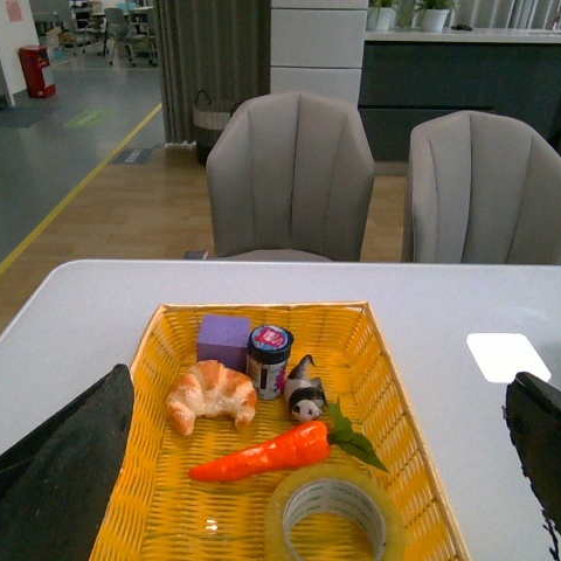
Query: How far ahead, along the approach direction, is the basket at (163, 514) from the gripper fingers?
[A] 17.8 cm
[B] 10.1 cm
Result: [A]
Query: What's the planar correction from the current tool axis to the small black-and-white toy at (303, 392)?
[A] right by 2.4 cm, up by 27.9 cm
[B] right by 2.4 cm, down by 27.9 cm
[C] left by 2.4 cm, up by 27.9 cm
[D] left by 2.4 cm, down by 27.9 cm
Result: [B]
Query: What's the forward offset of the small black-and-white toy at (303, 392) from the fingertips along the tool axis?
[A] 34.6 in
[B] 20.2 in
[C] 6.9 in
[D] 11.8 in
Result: [D]
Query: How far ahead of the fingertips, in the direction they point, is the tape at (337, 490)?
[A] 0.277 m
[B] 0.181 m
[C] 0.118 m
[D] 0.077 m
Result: [B]
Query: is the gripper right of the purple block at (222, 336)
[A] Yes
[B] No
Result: [A]
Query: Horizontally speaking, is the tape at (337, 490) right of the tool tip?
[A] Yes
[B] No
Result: [A]
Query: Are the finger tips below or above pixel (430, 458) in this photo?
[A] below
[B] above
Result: [B]
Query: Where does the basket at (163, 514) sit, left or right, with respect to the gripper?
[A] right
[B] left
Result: [B]
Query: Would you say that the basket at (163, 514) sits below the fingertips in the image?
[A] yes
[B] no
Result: [A]
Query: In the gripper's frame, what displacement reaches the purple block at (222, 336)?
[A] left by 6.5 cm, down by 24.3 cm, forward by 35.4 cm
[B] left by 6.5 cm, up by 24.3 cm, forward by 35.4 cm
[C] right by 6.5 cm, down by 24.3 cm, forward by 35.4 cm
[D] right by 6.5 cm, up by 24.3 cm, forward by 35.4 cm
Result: [A]
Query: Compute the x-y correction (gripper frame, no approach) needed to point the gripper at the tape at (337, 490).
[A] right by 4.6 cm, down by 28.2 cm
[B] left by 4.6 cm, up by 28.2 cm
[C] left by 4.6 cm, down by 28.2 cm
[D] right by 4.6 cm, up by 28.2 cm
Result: [A]
